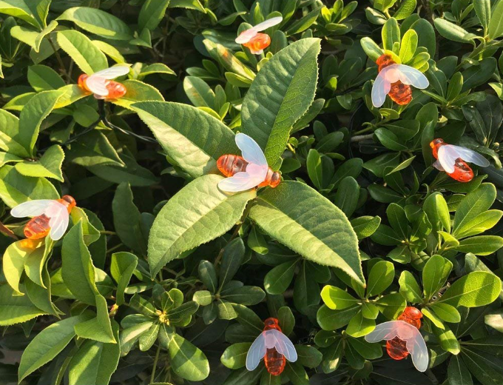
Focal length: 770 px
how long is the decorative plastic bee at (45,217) approximately 4.1 centimetres
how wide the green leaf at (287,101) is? approximately 3.6 centimetres
